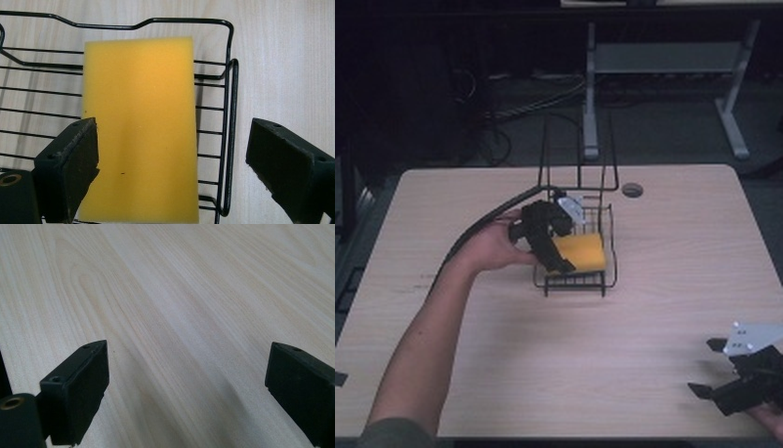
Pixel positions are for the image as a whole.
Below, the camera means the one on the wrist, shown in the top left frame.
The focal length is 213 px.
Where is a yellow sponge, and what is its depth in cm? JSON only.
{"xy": [139, 127], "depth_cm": 12.8}
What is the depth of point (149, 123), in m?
0.13
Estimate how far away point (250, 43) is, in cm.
19.6
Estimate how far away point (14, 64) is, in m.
0.21
